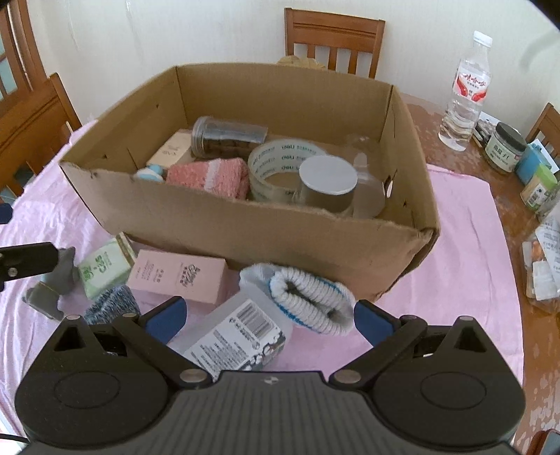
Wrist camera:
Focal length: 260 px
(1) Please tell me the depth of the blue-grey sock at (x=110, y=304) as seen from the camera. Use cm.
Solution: 13.2 centimetres
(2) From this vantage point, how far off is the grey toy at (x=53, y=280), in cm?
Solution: 17.6 centimetres
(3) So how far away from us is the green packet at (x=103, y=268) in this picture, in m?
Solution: 0.202 metres
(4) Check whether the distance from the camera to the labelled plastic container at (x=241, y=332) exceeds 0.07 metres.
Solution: yes
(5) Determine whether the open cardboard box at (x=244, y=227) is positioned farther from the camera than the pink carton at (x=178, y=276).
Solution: no
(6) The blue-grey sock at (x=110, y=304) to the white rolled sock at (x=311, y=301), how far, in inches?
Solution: 4.9 inches
